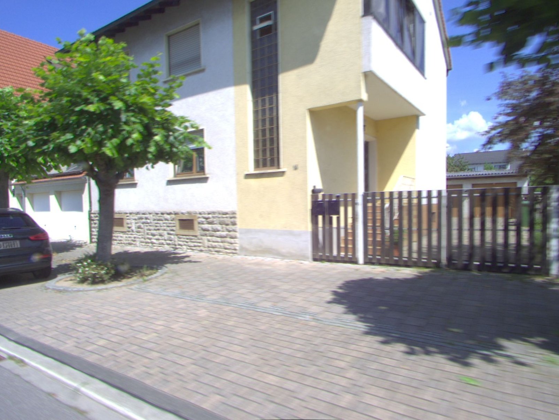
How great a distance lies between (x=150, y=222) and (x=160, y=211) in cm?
63

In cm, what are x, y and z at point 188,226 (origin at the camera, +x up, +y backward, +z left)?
(-52, -1102, 287)

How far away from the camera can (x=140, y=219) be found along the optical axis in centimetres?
1234

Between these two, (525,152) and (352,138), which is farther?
(352,138)

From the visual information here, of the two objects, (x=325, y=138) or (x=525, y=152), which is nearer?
(x=525, y=152)

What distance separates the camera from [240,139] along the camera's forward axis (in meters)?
9.53

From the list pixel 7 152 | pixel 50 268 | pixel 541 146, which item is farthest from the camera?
pixel 7 152

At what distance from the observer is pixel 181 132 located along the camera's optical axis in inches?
301

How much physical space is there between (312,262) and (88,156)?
536 cm

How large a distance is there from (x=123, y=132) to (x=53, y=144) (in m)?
1.11

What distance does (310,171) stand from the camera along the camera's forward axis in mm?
8329

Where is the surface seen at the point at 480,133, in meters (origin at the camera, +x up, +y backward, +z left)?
(1.55, -7.06, -4.24)

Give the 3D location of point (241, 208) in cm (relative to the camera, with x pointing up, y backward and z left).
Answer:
(4, -962, 105)

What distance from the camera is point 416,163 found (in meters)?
11.2

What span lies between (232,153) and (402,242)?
5.17 metres

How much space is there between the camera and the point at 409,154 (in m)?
11.3

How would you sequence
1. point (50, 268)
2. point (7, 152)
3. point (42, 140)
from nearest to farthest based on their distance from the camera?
point (42, 140) → point (50, 268) → point (7, 152)

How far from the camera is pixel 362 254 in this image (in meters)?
7.64

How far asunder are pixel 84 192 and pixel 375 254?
12.5 m

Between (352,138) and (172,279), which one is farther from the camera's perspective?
(352,138)

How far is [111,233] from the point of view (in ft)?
25.0

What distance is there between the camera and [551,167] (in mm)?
6230

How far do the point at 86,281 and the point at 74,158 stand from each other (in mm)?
2470
